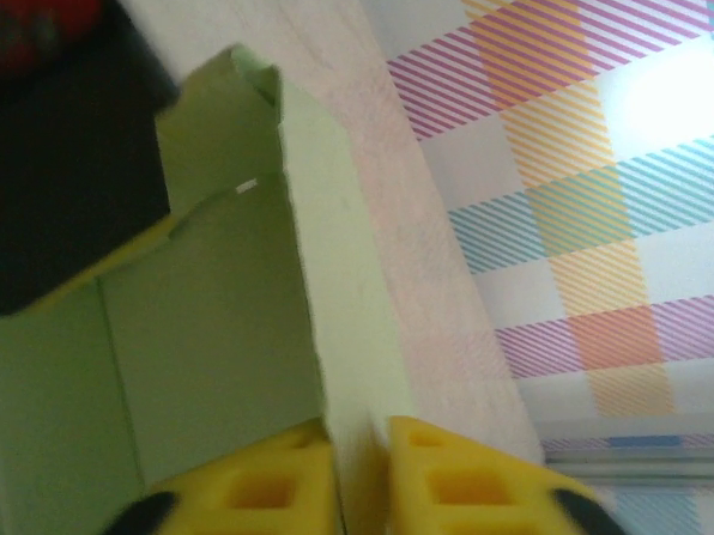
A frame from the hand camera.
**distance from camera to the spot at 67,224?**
Roughly 77 millimetres.

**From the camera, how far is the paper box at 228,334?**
Depth: 135 millimetres.

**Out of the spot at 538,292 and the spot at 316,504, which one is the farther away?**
The spot at 538,292, by depth.

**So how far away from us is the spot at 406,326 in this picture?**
Looks like 363 millimetres.

